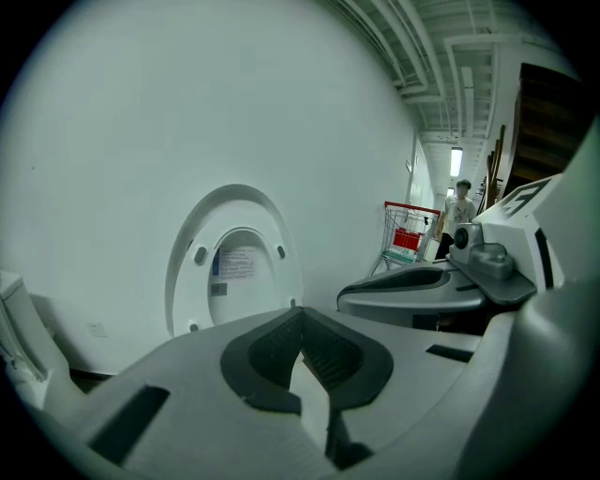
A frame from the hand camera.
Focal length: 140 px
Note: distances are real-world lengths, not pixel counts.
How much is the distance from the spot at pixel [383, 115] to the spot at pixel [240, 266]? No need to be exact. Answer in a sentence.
The distance of the spot at pixel [383, 115] from the spot at pixel [240, 266] is about 1488 millimetres.
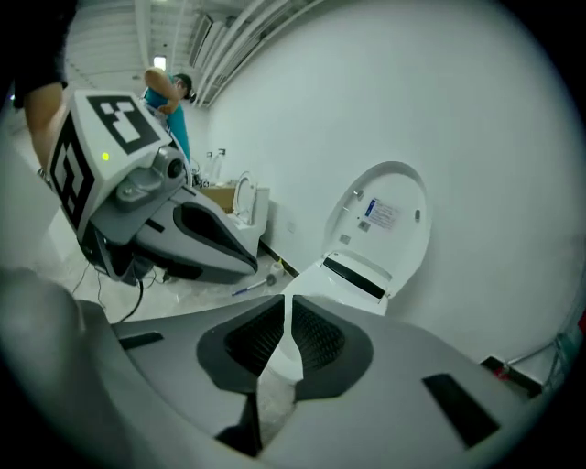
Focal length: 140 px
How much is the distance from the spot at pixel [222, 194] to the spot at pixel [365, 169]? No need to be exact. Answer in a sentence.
The distance of the spot at pixel [222, 194] from the spot at pixel [365, 169] is about 1199 millimetres.
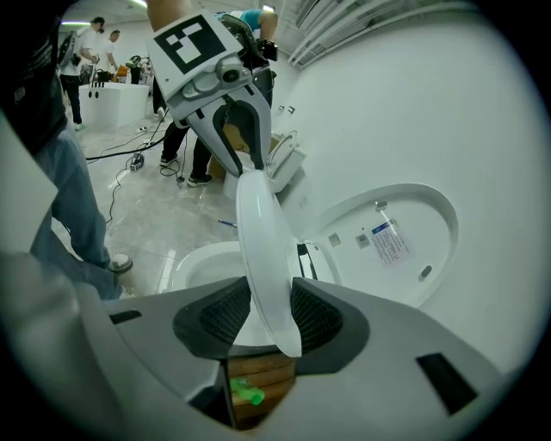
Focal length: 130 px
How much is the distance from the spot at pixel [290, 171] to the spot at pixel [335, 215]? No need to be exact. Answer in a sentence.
The distance of the spot at pixel [290, 171] from the spot at pixel [335, 215] is about 685 millimetres.
